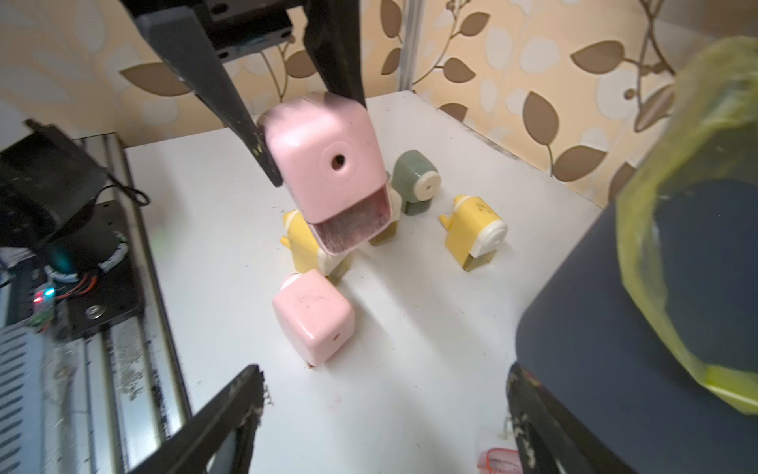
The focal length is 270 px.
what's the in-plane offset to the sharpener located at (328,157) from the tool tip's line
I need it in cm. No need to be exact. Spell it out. left three centimetres, up six centimetres
